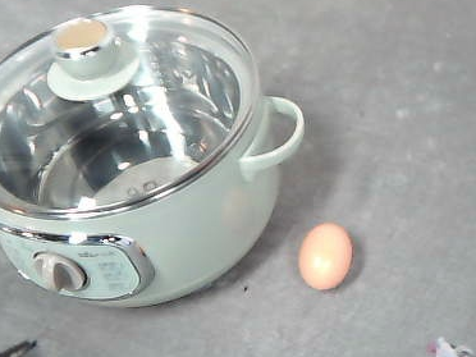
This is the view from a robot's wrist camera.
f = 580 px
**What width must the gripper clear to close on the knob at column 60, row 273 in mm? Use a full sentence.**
A gripper closing on the knob at column 60, row 273 needs an opening of about 33 millimetres.

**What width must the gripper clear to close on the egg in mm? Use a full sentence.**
A gripper closing on the egg needs an opening of about 43 millimetres.

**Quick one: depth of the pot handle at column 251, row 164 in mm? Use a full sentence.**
The depth at the pot handle at column 251, row 164 is 411 millimetres.

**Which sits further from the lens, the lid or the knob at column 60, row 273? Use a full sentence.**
Of the knob at column 60, row 273 and the lid, the one with the larger depth is the lid.

